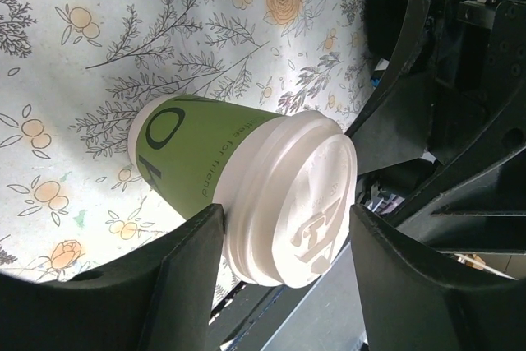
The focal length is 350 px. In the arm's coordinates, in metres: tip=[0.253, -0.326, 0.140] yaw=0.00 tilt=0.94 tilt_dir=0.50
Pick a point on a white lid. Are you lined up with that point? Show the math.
White lid: pixel (288, 215)
Spot straight below the gripper: (288, 206)
Gap right in the image ≈ 0.000 m
Gap up in the image ≈ -0.004 m
Image right, in the arm's axes = (cos(yaw), sin(yaw)) = (cos(0.00), sin(0.00)) = (1.000, 0.000)
Image up, in the arm's axes = (-sin(yaw), cos(yaw)) = (0.000, 1.000)
Move = gap right * image right + gap up * image up = 0.000 * (1.000, 0.000) + (-0.004) * (0.000, 1.000) = (0.000, -0.004) m
New position = tip + move = (0.253, -0.326) + (0.000, -0.004) = (0.253, -0.330) m
Length of the move = sqrt(0.000^2 + (-0.004)^2) = 0.004 m
Lined up (within 0.02 m)? 0.004 < 0.02, so yes
